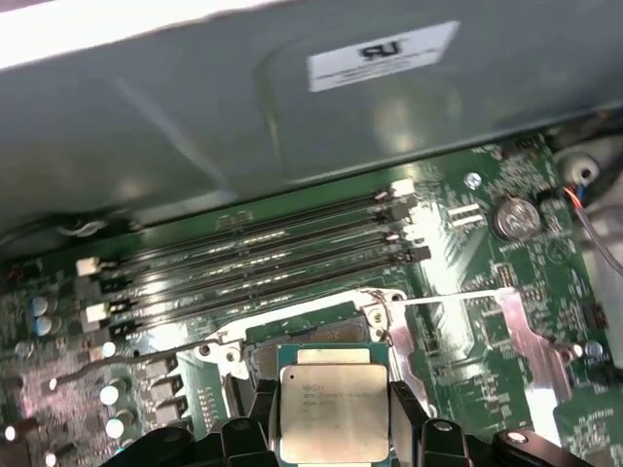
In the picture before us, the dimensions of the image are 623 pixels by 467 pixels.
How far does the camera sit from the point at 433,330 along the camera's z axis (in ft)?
0.606

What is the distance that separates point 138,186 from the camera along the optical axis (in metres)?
0.133

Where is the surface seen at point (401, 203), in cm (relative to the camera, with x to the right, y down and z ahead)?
(4.0, -1.5, 17.1)

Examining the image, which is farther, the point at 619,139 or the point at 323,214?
the point at 619,139

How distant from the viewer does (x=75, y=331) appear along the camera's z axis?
180 mm

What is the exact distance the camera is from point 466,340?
0.185m

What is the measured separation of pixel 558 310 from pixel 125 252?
21.2cm

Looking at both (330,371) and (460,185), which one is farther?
(460,185)

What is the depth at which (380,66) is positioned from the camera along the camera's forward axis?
0.280 feet

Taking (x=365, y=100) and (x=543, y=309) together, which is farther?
(x=543, y=309)

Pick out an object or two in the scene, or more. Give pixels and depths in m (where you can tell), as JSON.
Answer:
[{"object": "cpu cover", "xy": [531, 335]}, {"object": "case wall", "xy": [292, 106], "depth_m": 0.096}, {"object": "thin locking lever", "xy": [457, 295], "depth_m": 0.186}]

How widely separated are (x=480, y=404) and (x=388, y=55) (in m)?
0.169

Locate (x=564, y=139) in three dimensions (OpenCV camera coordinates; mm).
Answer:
(120, -47, 180)

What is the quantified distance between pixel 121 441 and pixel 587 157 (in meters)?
0.278

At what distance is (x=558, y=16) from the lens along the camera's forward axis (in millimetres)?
81

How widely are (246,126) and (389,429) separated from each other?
12.2 cm

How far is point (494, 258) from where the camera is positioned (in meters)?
0.188

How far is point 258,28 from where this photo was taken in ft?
0.202
